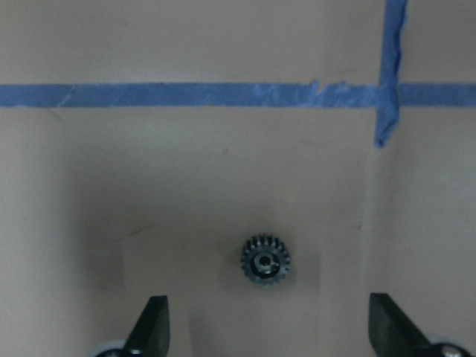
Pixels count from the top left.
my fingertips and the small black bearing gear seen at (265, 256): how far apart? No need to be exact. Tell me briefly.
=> 24 millimeters.
